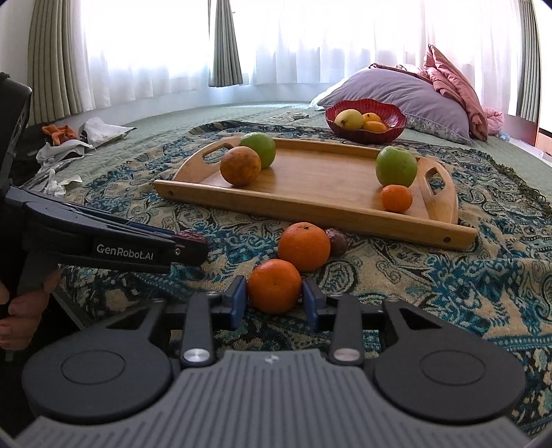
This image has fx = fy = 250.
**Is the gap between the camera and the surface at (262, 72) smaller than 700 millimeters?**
no

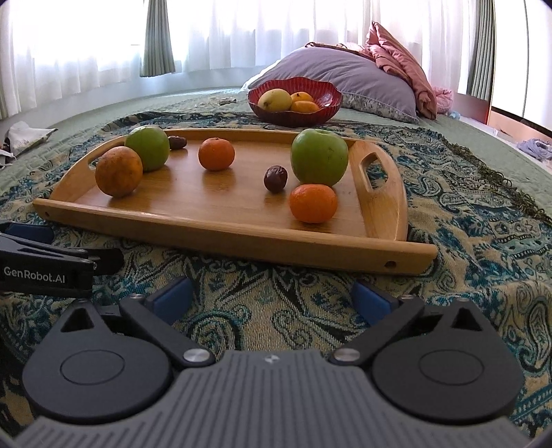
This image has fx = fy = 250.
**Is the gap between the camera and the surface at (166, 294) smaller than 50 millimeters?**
no

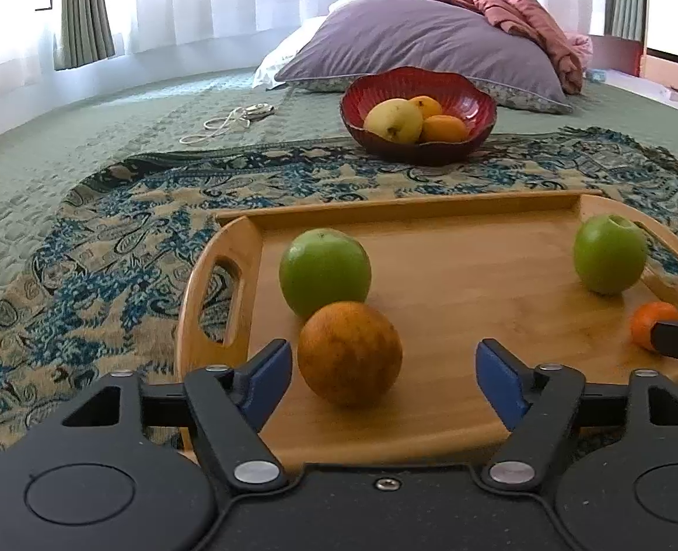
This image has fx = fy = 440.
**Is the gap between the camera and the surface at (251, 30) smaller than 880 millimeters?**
no

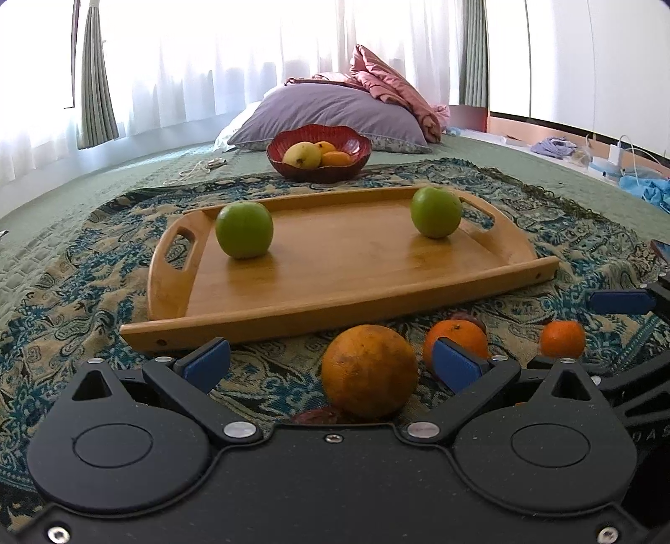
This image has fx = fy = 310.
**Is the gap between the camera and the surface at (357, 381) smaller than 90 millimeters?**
no

